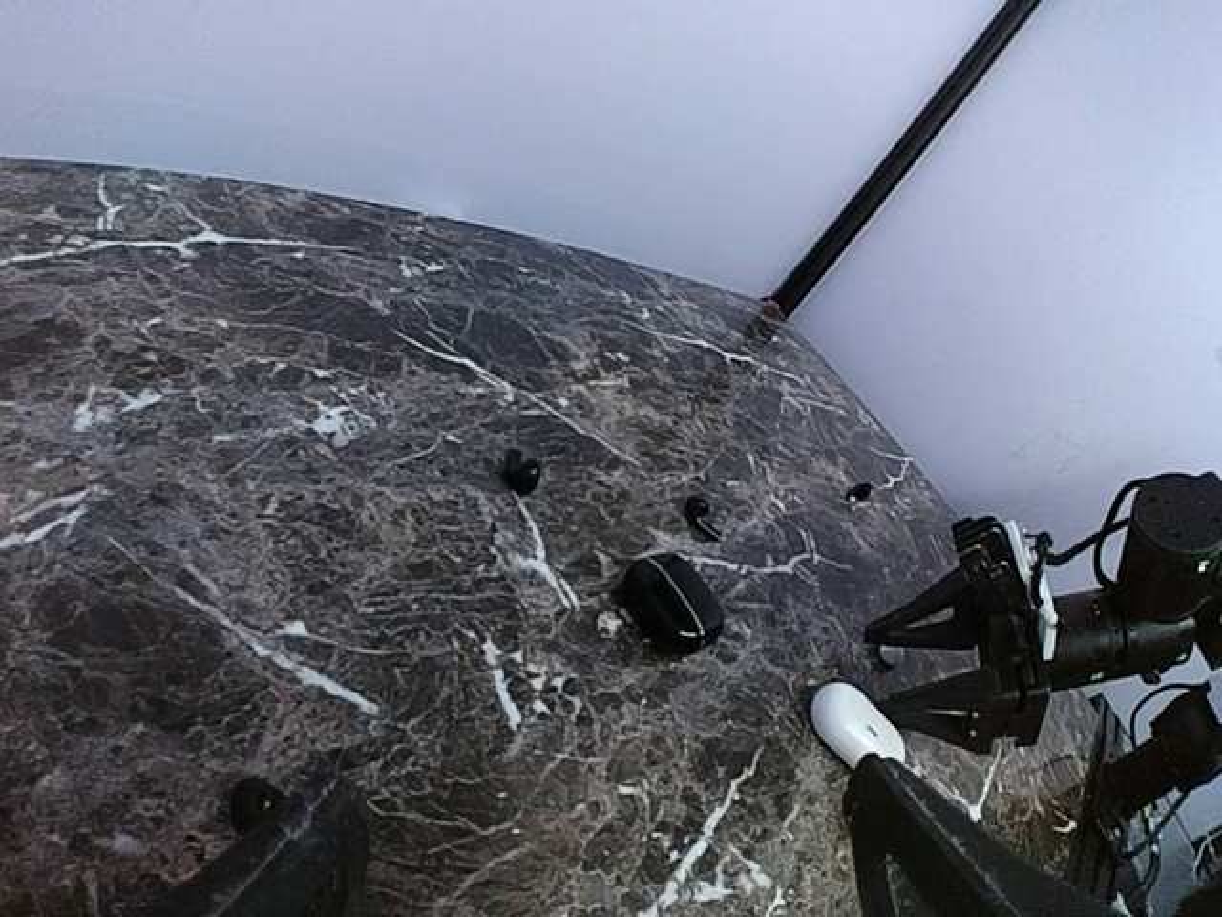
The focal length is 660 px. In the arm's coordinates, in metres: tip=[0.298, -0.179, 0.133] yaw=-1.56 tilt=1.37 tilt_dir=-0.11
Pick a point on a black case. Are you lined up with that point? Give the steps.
Black case: at (673, 602)
Going straight down, the gripper lands: below the image
Offset right in the image: about 0.097 m
Offset up in the image: about 0.157 m
Image right, in the arm's axes = (cos(yaw), sin(yaw)) = (cos(-1.56), sin(-1.56)) = (0.011, -1.000)
Image up, in the arm's axes = (-sin(yaw), cos(yaw)) = (1.000, 0.011)
Move = offset right * image right + offset up * image up = 0.097 * (0.011, -1.000) + 0.157 * (1.000, 0.011) = (0.158, -0.095) m
New position = tip + move = (0.298, -0.179) + (0.158, -0.095) = (0.456, -0.274) m
Distance to move = sqrt(0.158^2 + (-0.095)^2) = 0.184 m
Lined up (within 0.02 m)? 0.184 >= 0.02, so no
